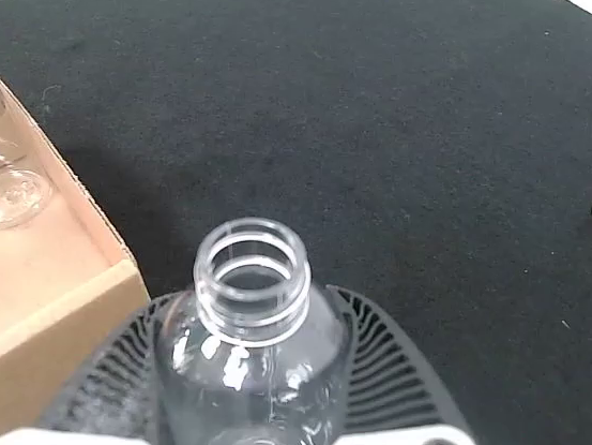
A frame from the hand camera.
Prompt: I want to know how far the spot at pixel (6, 293) is from the camera. Report lengths in inches.
Response: Its depth is about 9.6 inches.

Prompt: Depth estimate for the spot at pixel (44, 196), please. Report lengths in inches.
Response: I'd estimate 10.8 inches.

Prompt: camera to the spot at pixel (571, 428) distance pls
Report lengths in inches.
Response: It's 8.4 inches away.

Prompt: What's the camera depth reading for the spot at pixel (65, 440)? Report lengths in inches.
Response: It's roughly 3.1 inches from the lens.

Prompt: So how far away from us is the spot at pixel (416, 199) in this picture? Report lengths in inches.
Response: Maybe 11.4 inches.

Prompt: If you measured straight from the spot at pixel (430, 279) to the spot at pixel (433, 266) with a ruler, what would you get? Report lengths in inches.
Response: It's about 0.3 inches.

